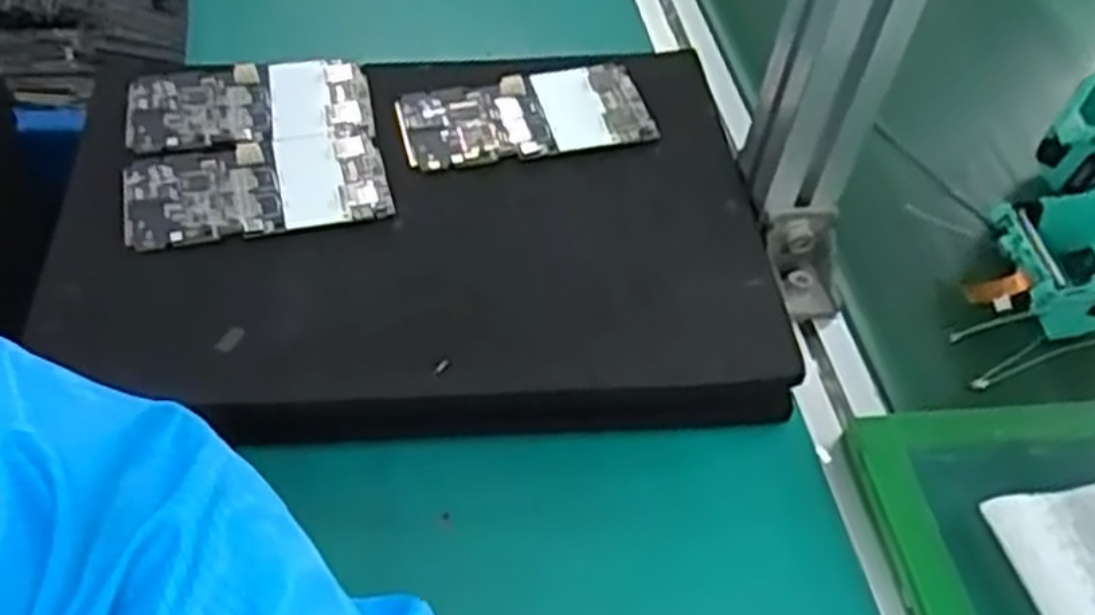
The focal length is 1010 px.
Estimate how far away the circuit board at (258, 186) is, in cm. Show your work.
Endpoints: (121, 208), (384, 172)
True size ≈ 13.3 cm
Size in pixels = √((384 - 121)² + (208 - 172)²) = 265 px
Depth = focal length · true size / size in pixels = 1010 · 13.3 / 265 = 50.7 cm
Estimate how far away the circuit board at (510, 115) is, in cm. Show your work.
Endpoints: (401, 135), (642, 98)
True size ≈ 13.1 cm
Size in pixels = √((642 - 401)² + (135 - 98)²) = 244 px
Depth = focal length · true size / size in pixels = 1010 · 13.1 / 244 = 54.2 cm
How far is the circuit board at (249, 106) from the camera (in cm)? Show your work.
Endpoints: (126, 115), (369, 95)
True size ≈ 12.9 cm
Size in pixels = √((369 - 126)² + (115 - 95)²) = 244 px
Depth = focal length · true size / size in pixels = 1010 · 12.9 / 244 = 53.4 cm
